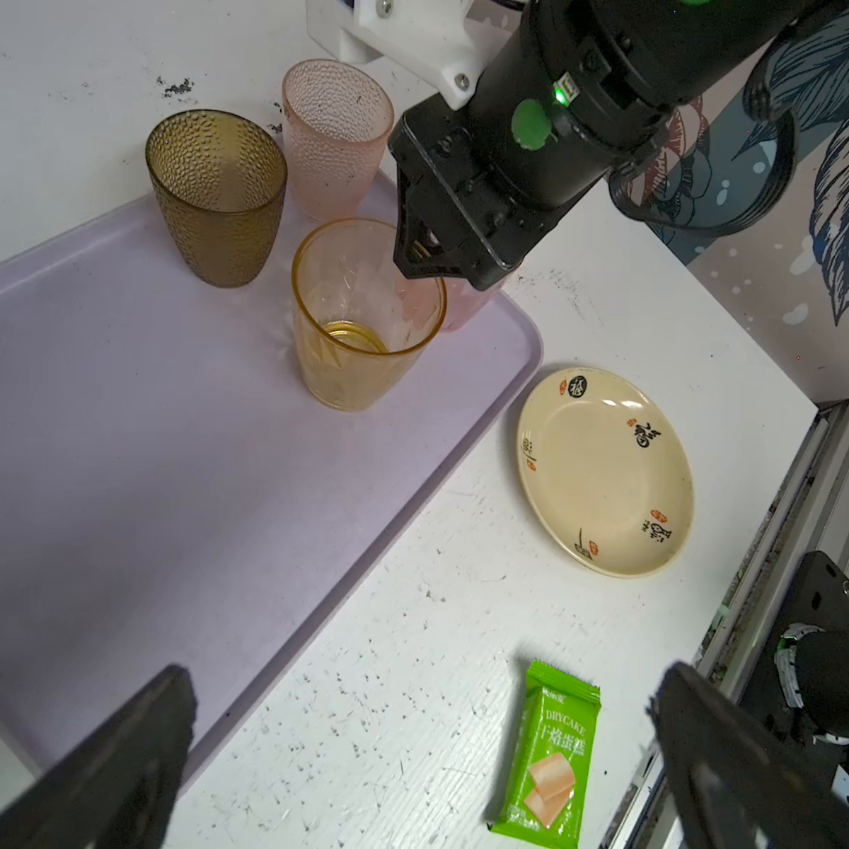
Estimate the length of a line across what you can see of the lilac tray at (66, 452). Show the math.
True span ≈ 27.2 cm
Edges: (31, 249), (335, 610)
Span in pixels = √((335 - 31)² + (610 - 249)²) = 472 px
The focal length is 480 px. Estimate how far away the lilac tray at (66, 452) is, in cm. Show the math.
Depth = focal length · true span / span in pixels = 480 · 27.2 / 472 = 27.7 cm
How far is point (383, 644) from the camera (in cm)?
27.7
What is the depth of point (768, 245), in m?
0.498
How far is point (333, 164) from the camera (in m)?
0.319
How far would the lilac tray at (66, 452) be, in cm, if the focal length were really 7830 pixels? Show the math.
Depth = focal length · true span / span in pixels = 7830 · 27.2 / 472 = 451.2 cm
